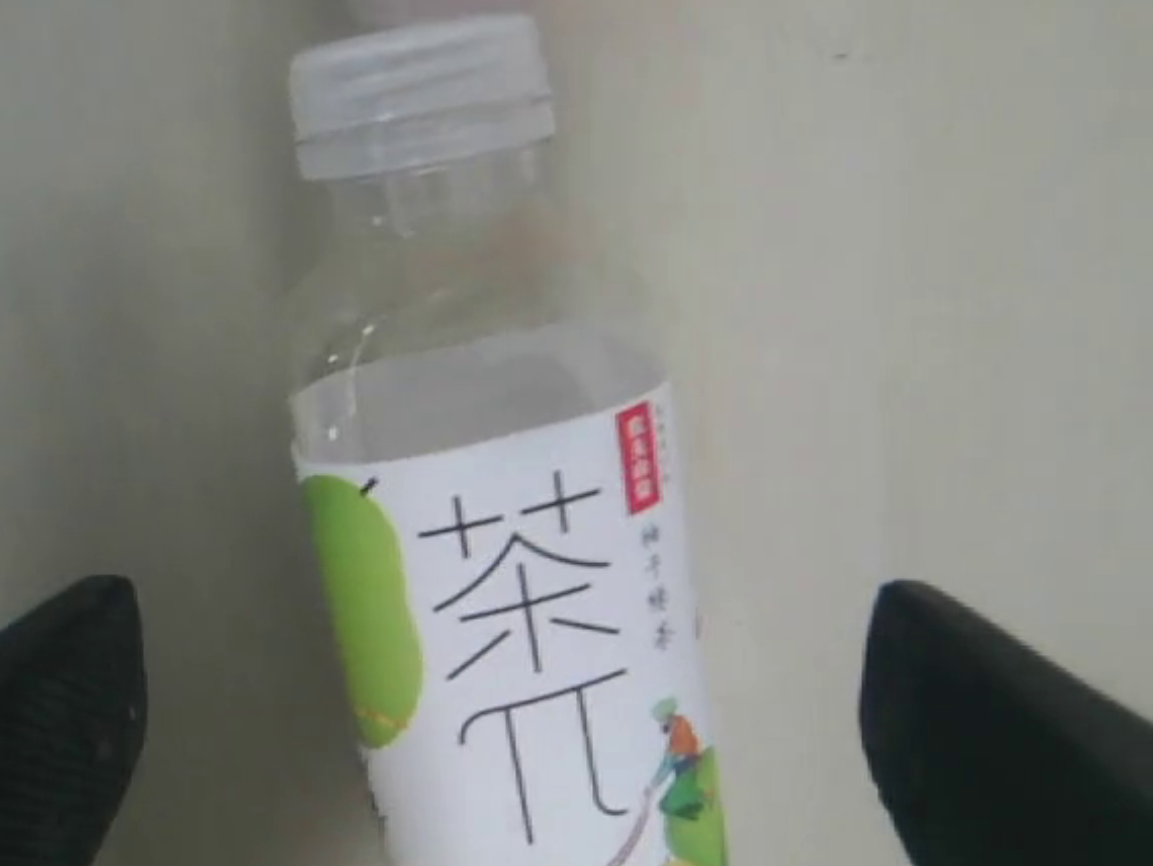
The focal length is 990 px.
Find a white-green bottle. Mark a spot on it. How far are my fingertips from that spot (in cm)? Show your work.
Where the fingertips would meet: at (497, 637), depth ≈ 12.0 cm
White-green bottle: at (490, 464), depth ≈ 14.2 cm
Forward = object depth - fingertip depth = 14.2 - 12.0 = 2.2 cm
Right of the fingertips ≈ -0.1 cm
Down from the fingertips ≈ -1.9 cm
Straight-line distance = sqrt(forward^2 + right^2 + down^2) = sqrt(2.2^2 + (-0.1)^2 + (-1.9)^2) = 2.9 cm
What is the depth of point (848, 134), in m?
0.21
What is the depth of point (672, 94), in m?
0.20
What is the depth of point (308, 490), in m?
0.15
